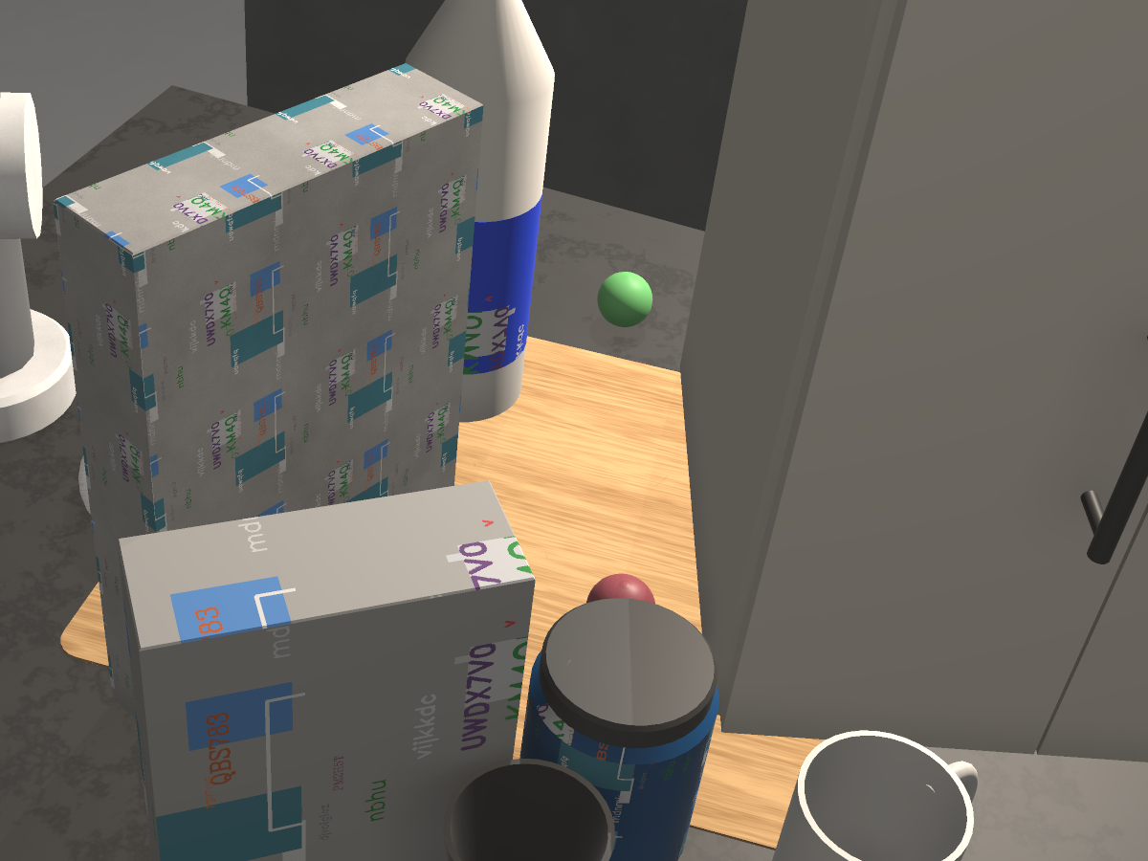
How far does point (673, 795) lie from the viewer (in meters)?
0.73

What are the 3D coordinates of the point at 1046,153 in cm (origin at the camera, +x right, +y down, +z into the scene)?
(18.8, -11.1, 63.1)

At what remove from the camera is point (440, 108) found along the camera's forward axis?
73.2cm

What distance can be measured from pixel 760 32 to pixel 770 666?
1.155ft

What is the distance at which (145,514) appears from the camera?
71.0 centimetres

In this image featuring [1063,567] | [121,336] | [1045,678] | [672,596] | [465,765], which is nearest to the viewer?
[121,336]

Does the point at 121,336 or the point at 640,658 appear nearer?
the point at 121,336

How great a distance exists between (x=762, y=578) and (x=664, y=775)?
0.12 m

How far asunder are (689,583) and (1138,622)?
26.2 cm

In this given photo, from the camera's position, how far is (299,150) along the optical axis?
0.69m

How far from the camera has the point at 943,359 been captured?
27.42 inches

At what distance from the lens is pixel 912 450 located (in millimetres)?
730

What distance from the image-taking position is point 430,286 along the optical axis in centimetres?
78.0

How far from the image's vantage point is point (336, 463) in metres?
0.79

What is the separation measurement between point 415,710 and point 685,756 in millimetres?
127

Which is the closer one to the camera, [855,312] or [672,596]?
[855,312]

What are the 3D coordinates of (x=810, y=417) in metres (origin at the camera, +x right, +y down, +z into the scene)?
(0.107, -0.006, 0.718)
